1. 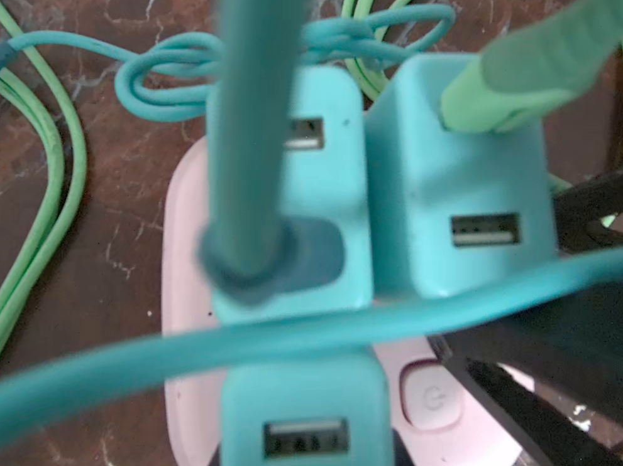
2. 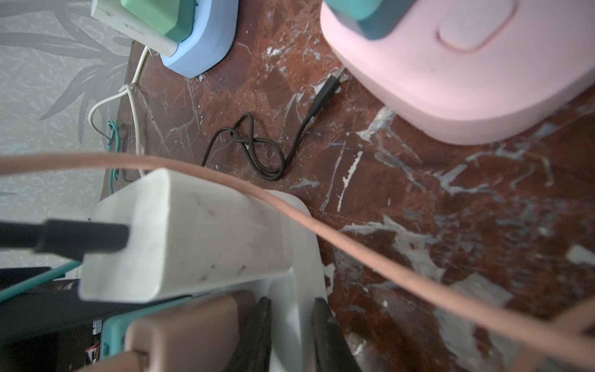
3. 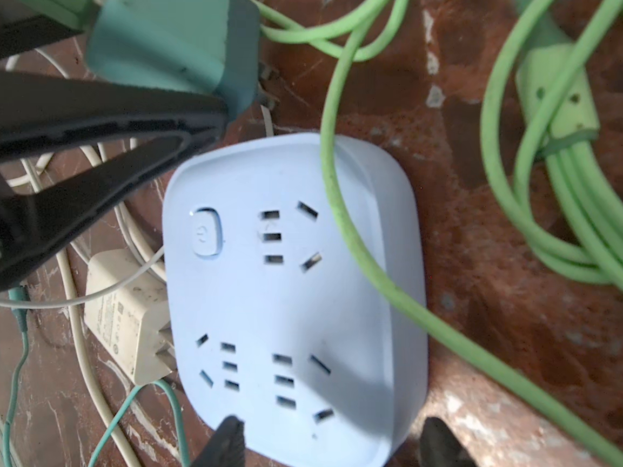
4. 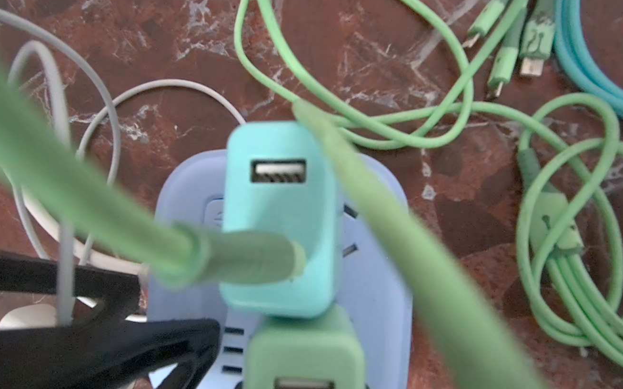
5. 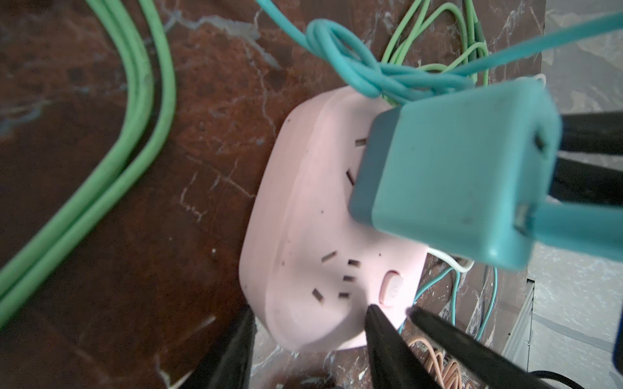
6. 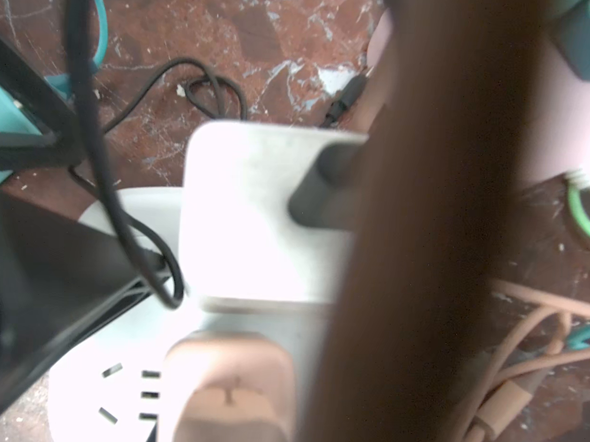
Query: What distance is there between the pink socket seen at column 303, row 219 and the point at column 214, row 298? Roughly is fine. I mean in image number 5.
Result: 5 centimetres
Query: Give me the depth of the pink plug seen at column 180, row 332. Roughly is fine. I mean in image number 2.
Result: 7 centimetres
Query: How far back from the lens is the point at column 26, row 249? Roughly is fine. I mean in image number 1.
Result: 13 centimetres
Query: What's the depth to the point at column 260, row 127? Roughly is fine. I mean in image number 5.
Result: 9 centimetres
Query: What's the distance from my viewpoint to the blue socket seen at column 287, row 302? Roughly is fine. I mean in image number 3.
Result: 11 centimetres
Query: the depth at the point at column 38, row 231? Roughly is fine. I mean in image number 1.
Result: 13 centimetres
